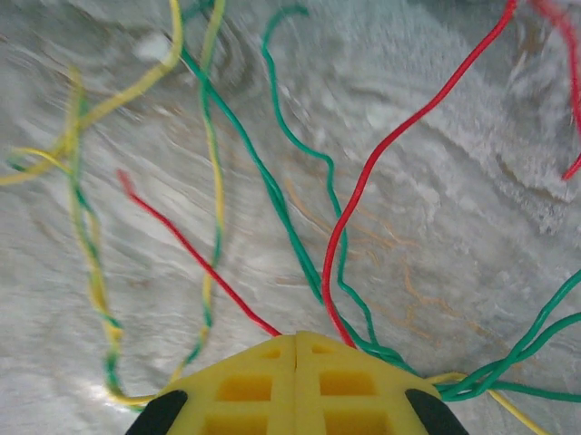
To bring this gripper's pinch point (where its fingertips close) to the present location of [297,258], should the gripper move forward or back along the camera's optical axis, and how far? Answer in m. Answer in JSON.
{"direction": "forward", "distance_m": 0.078}

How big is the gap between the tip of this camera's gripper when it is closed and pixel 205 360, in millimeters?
91

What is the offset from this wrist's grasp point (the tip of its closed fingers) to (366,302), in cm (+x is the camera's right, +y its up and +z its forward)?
(3.4, -0.4, 7.3)

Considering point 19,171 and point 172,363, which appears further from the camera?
point 19,171

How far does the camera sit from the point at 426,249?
168 millimetres

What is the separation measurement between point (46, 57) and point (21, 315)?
5.59 inches

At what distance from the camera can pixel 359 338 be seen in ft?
0.534

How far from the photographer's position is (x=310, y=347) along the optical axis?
3.24 inches

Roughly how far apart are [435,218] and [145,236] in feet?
0.470

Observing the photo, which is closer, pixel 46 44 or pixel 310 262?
pixel 310 262

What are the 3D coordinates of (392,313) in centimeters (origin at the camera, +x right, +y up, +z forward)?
(4.7, -4.4, 16.5)

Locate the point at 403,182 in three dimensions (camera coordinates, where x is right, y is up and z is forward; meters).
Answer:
(0.055, 0.017, 0.174)

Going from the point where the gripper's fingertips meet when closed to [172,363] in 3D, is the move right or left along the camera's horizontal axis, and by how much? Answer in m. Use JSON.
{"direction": "left", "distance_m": 0.058}

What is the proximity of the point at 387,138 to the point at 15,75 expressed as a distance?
0.208 metres

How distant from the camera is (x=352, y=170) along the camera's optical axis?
0.176 metres

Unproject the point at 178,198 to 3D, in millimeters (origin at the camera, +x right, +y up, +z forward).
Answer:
(-58, 10, 180)

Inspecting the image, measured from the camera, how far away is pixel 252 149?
0.181 meters

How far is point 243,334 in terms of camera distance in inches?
6.61

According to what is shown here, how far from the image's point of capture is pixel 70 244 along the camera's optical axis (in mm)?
181

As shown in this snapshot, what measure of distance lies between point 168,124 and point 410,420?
0.176m

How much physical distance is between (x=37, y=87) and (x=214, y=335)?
0.554 ft

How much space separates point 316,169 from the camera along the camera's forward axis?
0.583ft

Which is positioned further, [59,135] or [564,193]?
[59,135]

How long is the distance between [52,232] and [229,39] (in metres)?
0.139

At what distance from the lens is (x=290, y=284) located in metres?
0.170
